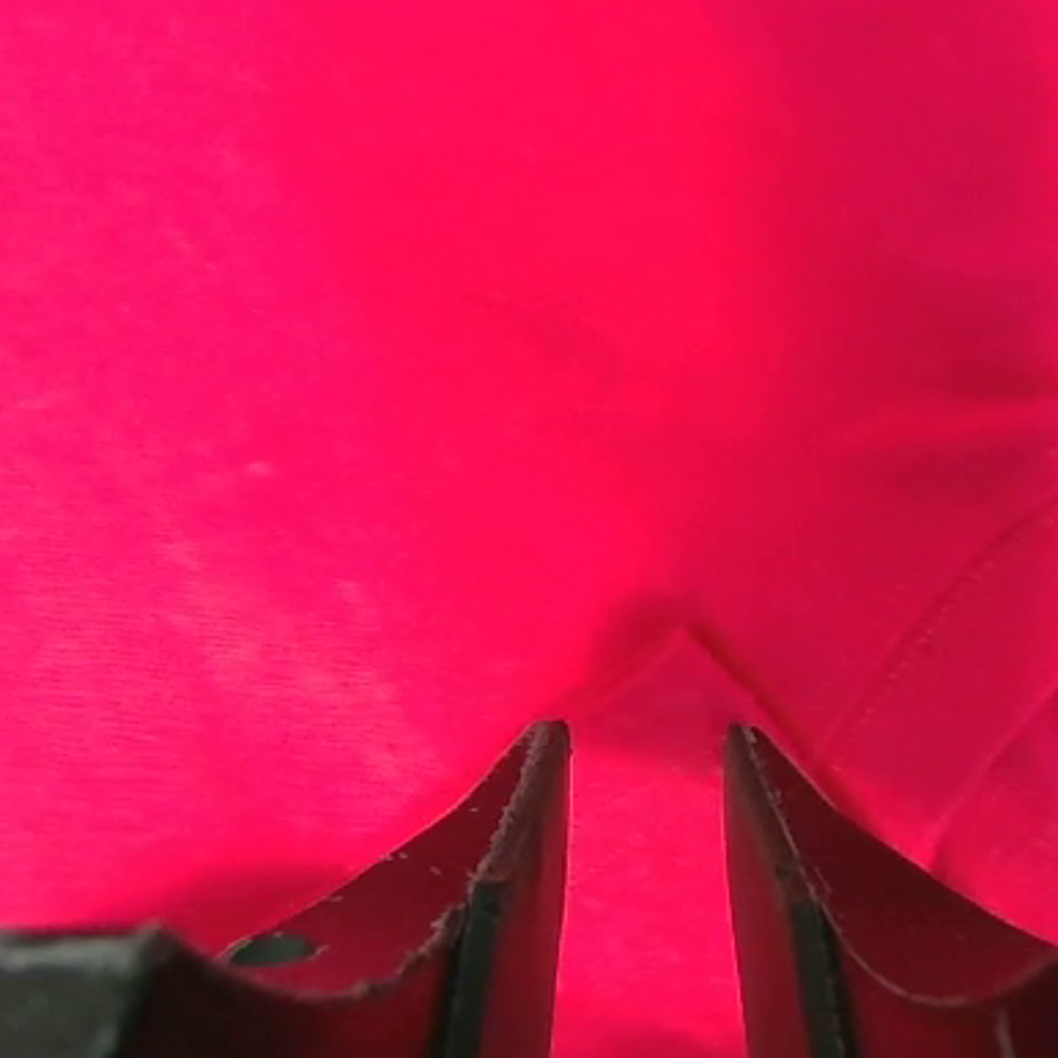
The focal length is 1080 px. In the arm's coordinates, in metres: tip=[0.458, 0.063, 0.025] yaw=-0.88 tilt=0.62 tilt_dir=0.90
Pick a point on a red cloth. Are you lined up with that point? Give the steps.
Red cloth: at (330, 365)
Where the gripper would land, going straight down: (653, 725)
Gap right in the picture ≈ -0.045 m
Gap up in the picture ≈ 0.053 m
Picture right, in the arm's axes = (cos(yaw), sin(yaw)) = (cos(-0.88), sin(-0.88)) = (0.637, -0.771)
Picture up, in the arm's axes = (-sin(yaw), cos(yaw)) = (0.771, 0.637)
Move = gap right × picture right + gap up × picture up = -0.045 × (0.637, -0.771) + 0.053 × (0.771, 0.637) = (0.012, 0.068) m
Target = tip + move = (0.458, 0.063) + (0.012, 0.068) = (0.470, 0.131) m
Length of the move = √(0.012² + 0.068²) = 0.069 m
Lined up (within 0.02 m)? 0.069 ≥ 0.02, so no
